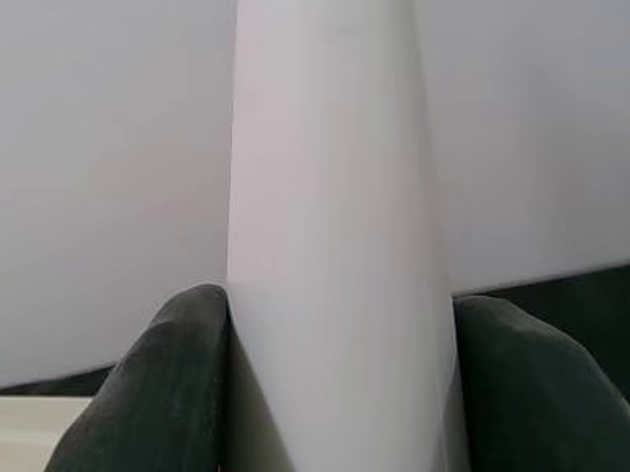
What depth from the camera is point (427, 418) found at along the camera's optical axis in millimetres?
74

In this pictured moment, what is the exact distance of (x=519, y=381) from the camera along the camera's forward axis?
0.067 meters

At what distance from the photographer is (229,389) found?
0.079 metres

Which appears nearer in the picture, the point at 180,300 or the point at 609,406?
the point at 609,406

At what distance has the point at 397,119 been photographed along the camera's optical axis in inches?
3.51

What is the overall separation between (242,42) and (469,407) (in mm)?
64

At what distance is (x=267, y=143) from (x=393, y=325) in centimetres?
3.2

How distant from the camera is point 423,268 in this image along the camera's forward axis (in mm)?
81

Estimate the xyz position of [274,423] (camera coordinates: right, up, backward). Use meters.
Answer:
(-0.005, -0.022, -0.073)

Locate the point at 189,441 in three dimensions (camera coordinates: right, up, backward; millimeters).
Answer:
(-12, -20, -60)

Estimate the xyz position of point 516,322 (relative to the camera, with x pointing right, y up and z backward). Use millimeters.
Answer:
(25, -11, -77)

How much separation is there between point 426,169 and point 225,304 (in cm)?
3.4

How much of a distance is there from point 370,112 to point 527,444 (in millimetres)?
48

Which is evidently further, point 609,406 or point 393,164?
point 393,164

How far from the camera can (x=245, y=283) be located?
8.4 cm

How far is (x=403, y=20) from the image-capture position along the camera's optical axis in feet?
0.317

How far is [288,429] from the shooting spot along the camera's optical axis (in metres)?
0.072

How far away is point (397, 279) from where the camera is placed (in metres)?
0.079

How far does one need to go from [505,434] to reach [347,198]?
34 millimetres

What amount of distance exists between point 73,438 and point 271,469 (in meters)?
0.024
